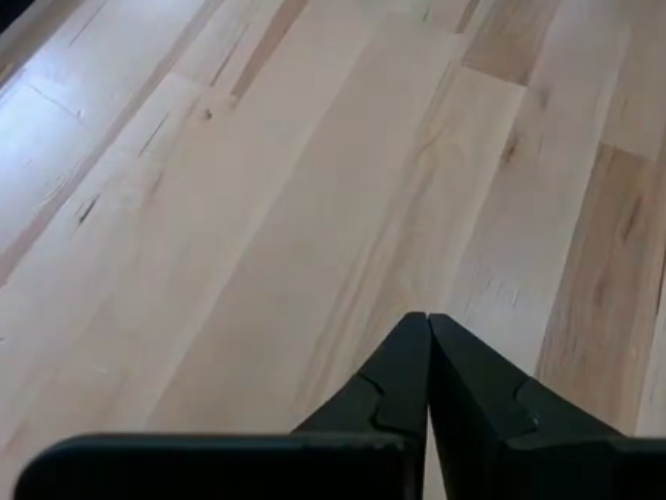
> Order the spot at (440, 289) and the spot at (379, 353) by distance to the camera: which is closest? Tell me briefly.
Closer: the spot at (379, 353)
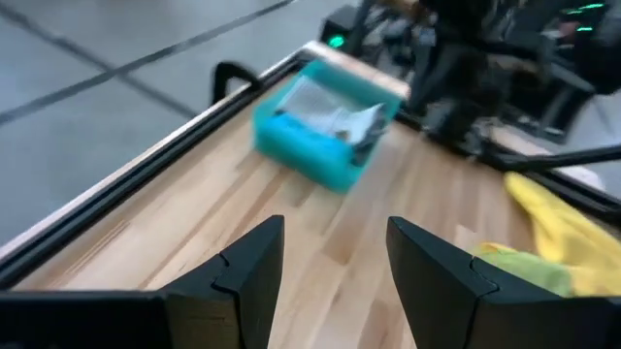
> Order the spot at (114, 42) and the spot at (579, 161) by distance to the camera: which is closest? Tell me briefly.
Closer: the spot at (579, 161)
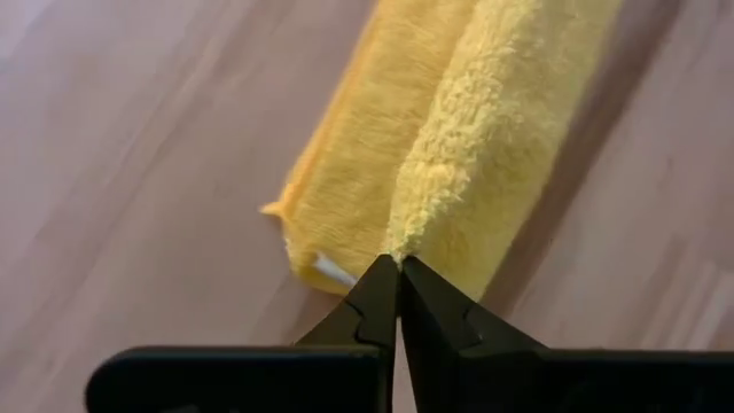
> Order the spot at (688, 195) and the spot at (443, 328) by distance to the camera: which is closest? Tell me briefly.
Closer: the spot at (443, 328)
